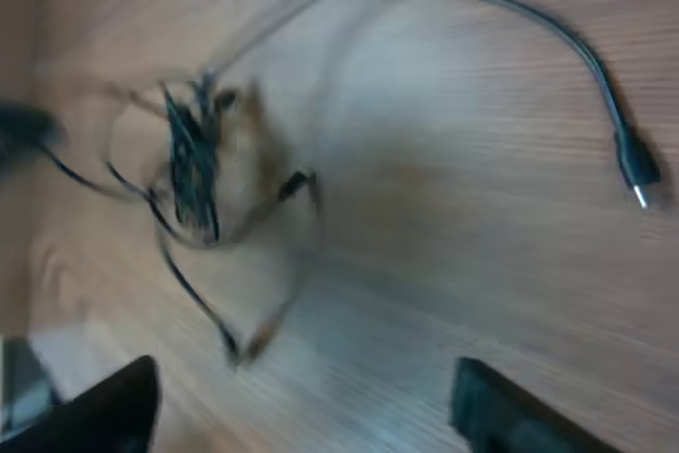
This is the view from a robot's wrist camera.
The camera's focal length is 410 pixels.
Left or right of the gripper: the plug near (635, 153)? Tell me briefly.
Confirmed: right.
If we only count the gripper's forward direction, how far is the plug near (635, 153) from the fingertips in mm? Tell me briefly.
Estimated 67 mm.
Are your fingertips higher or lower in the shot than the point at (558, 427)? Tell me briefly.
In the shot, the fingertips appear higher than the point at (558, 427).
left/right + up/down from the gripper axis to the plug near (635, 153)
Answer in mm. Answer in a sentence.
It's 112 mm right and 36 mm up in the gripper's frame.
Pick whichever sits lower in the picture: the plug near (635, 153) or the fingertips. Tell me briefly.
In the picture, the fingertips appear lower than the plug near (635, 153).
